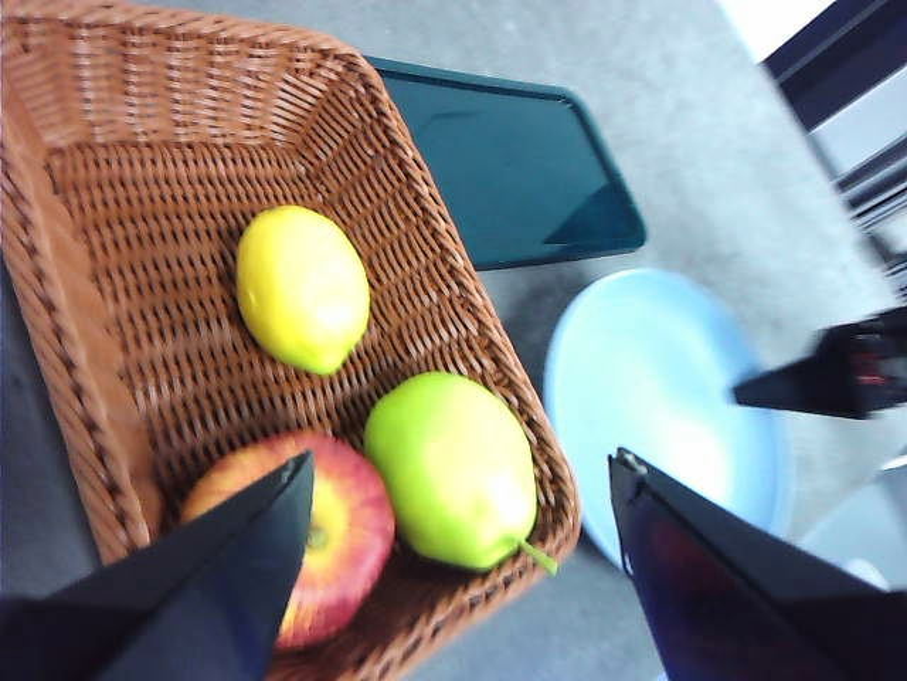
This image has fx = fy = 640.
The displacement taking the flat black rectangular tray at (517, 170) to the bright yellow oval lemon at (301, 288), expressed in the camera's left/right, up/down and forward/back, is 4 in left, 4 in down and 9 in back.
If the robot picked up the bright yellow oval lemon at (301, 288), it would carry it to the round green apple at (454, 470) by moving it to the right in the frame.
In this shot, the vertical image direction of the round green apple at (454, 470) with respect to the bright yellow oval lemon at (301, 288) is down.
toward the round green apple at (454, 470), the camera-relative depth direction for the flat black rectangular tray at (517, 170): closer
